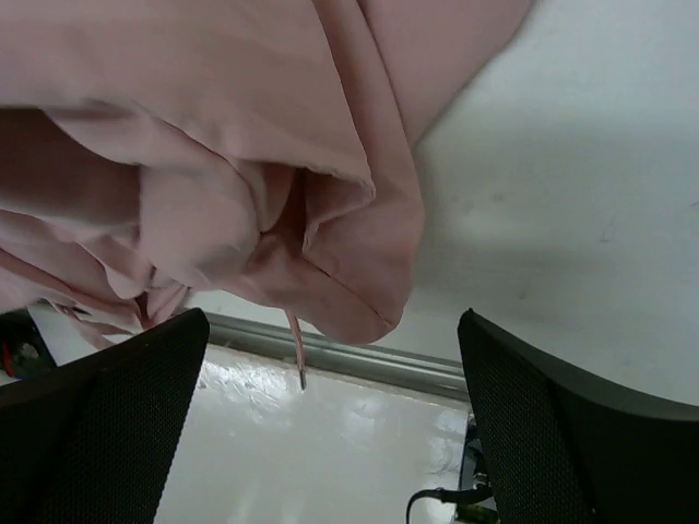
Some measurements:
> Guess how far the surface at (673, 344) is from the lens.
20.4 cm
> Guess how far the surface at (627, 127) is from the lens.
16.6 cm
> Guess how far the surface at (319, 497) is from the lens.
38.2 cm
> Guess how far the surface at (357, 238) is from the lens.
18.0 cm
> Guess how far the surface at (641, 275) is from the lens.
19.3 cm
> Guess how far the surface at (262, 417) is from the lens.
35.2 cm
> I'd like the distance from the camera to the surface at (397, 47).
17.5 cm
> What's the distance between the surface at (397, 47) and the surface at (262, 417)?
29.2 cm
